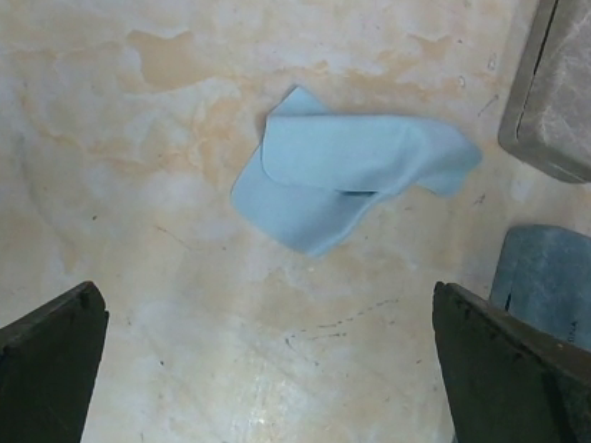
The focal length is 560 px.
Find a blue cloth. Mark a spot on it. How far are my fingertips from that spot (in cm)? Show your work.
Where the fingertips would meet: at (269, 298), depth ≈ 14.9 cm
Blue cloth: at (352, 176), depth ≈ 28.3 cm
Forward = object depth − fingertip depth = 28.3 − 14.9 = 13.4 cm
Right of the fingertips ≈ 4.3 cm
Down from the fingertips ≈ -4.5 cm
Total distance = √(forward² + right² + down²) = √(13.4² + 4.3² + (-4.5)²) = 14.8 cm
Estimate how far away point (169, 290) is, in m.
0.267
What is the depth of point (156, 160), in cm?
26.4
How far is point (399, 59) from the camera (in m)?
0.305
